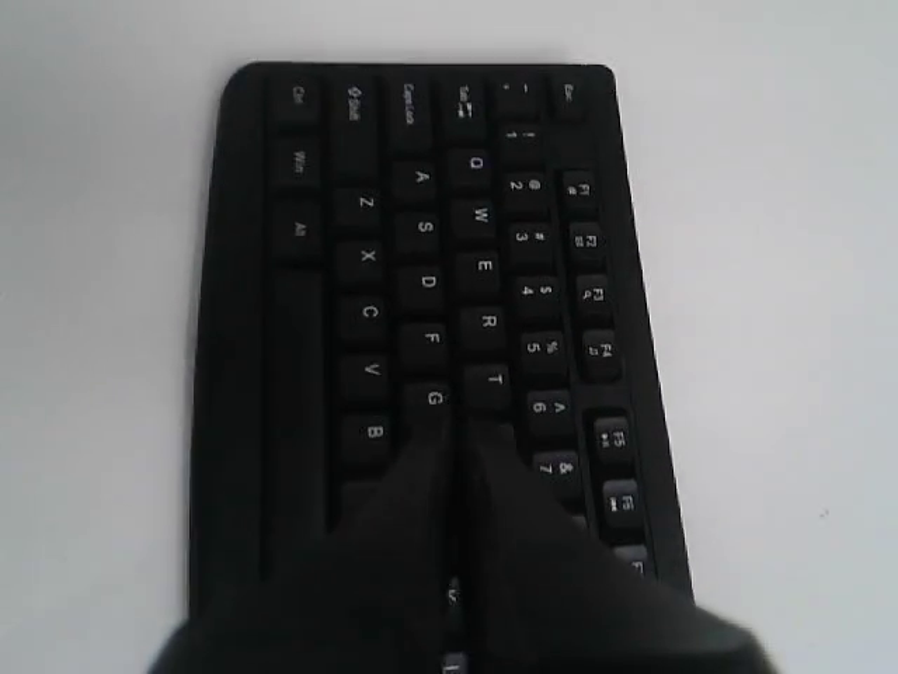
**Question:** If the image were mistakenly rotated a full 360 degrees, which side of centre would the space bar land on, right or left?
**Answer:** Left.

**Question:** When adding a border on one side to centre the space bar, which side is left without a border, left or right?
**Answer:** Right.

